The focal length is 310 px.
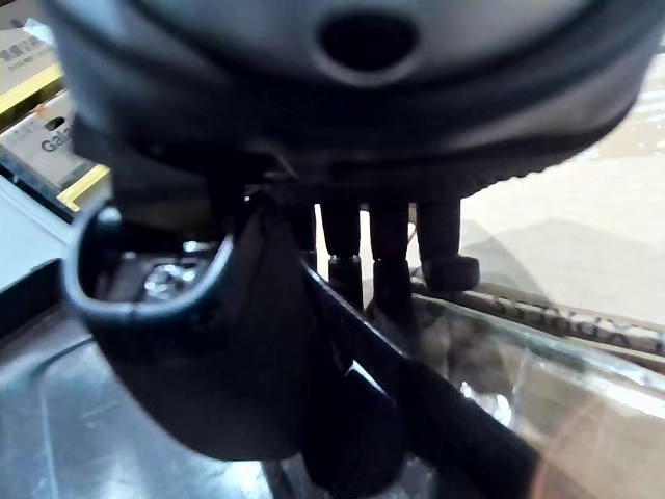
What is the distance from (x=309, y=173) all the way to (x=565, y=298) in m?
0.108

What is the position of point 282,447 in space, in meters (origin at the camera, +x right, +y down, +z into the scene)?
(-0.015, 0.050, 0.081)

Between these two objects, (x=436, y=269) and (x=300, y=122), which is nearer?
(x=300, y=122)

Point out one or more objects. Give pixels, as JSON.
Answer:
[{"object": "plastic housing", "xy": [104, 456]}]

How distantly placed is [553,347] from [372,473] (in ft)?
0.246

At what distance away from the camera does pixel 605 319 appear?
0.344ft

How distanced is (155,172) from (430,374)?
6.3 cm

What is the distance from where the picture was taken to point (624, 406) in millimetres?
90

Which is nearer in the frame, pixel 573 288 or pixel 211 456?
pixel 211 456

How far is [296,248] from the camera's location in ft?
0.237

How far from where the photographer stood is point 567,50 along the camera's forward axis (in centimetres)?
4.7

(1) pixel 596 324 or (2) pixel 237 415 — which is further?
(1) pixel 596 324

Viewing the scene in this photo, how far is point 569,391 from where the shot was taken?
99mm

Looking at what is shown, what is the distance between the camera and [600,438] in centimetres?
8.8

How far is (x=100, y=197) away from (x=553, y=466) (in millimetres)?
131

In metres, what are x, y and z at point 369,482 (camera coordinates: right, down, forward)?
(0.007, 0.058, 0.080)

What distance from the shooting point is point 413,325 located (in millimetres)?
121

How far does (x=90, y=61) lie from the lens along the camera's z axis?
5.0cm
